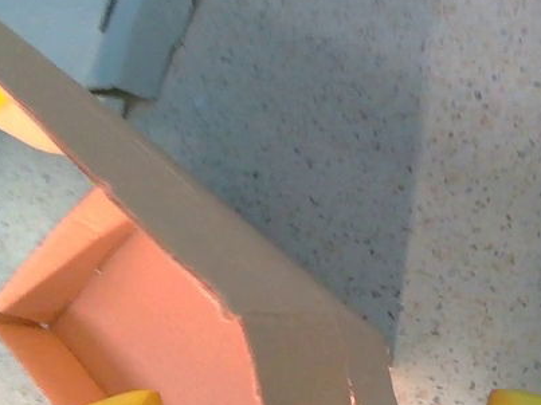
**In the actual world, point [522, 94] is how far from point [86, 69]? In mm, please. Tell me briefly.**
About 274 mm, straight-line.

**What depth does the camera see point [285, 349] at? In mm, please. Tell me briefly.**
About 72 mm.

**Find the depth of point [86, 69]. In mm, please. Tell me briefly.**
365 mm, roughly.

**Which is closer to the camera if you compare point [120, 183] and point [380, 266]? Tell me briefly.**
Looks like point [120, 183].

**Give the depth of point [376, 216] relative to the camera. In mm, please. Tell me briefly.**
Close to 255 mm.

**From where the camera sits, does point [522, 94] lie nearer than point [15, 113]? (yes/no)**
No

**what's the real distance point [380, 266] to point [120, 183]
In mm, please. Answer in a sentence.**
I get 181 mm.

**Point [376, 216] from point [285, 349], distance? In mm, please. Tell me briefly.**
190 mm or so.

